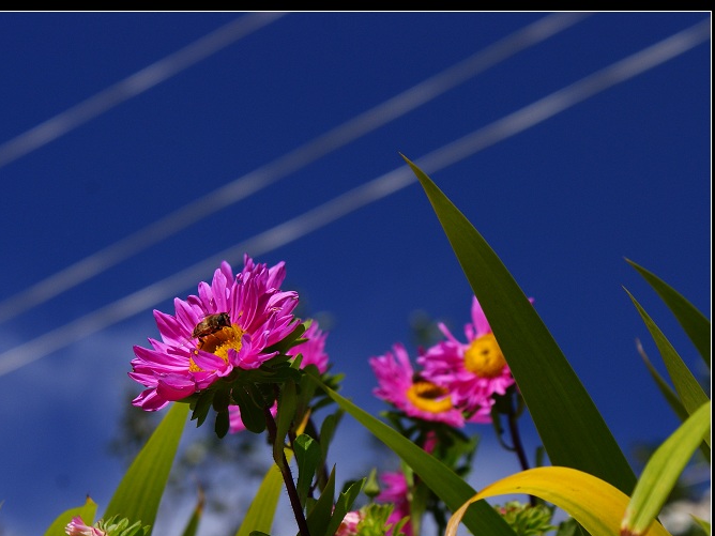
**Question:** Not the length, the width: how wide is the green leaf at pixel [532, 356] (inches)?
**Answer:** 1.4 in

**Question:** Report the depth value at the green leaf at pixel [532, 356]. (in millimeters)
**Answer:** 447 mm

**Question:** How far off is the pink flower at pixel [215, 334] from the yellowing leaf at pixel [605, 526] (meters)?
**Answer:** 0.161 m

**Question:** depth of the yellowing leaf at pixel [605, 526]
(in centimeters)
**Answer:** 38.4 cm

